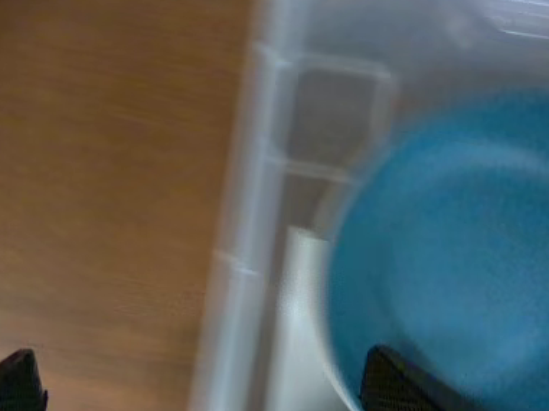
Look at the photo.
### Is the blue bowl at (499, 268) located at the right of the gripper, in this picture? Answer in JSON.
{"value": true}

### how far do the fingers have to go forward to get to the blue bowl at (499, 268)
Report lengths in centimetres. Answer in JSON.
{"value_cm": 15.7}

